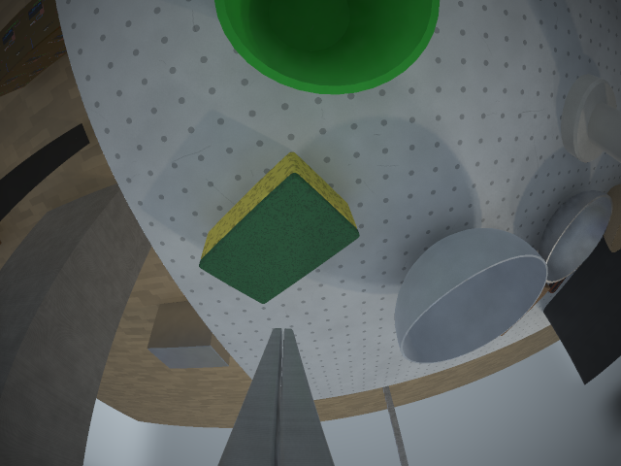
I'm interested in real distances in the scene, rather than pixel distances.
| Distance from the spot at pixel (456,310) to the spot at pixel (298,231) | 21.7 centimeters |
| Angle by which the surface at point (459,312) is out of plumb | 33 deg |
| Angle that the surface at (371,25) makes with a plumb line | 8 deg |
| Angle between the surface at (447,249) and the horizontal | 69 deg |
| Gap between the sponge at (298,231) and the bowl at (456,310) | 5.9 centimeters |
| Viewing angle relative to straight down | 38 deg |
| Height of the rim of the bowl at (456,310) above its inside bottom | 6.7 centimeters |
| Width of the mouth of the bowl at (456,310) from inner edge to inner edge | 14.5 centimeters |
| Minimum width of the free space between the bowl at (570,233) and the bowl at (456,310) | 4.5 centimeters |
